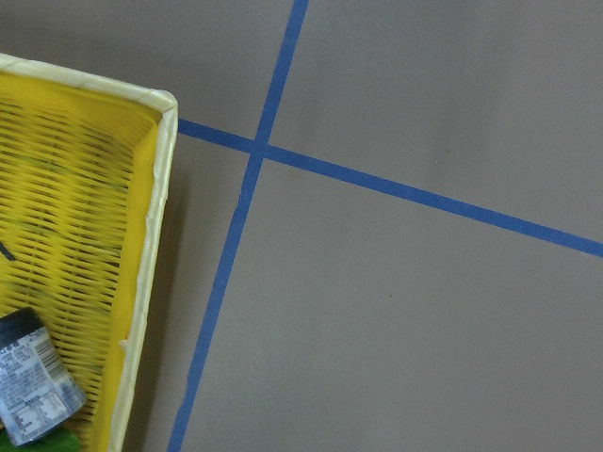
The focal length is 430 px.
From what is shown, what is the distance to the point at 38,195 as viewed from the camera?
0.986 ft

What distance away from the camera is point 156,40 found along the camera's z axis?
1.009ft

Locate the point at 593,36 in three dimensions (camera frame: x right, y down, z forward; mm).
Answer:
(217, -141, 322)

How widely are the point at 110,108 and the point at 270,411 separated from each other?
24.3cm

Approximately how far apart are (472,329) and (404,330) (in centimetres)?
5.4

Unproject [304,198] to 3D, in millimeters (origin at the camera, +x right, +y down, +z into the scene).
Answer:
(2, -19, 323)

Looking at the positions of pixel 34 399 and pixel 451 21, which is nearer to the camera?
pixel 34 399

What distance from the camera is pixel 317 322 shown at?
1.087 ft

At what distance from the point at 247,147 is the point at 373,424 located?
23.5cm

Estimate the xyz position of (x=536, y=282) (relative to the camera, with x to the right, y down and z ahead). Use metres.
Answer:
(0.183, 0.045, 0.338)

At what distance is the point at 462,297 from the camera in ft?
1.103

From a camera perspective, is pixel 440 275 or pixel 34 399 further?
pixel 440 275

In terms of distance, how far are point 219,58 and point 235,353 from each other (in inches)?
8.55

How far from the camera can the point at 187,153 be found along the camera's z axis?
12.40 inches

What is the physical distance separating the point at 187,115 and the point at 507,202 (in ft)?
0.811

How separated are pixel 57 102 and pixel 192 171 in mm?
94

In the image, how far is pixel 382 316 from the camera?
334 millimetres

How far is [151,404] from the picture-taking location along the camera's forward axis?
0.328m

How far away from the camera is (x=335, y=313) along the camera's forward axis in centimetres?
33.2

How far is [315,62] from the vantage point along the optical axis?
1.032 feet

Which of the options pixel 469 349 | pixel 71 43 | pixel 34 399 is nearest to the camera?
pixel 34 399

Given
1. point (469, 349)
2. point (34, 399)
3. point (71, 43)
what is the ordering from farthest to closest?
point (469, 349) > point (71, 43) > point (34, 399)
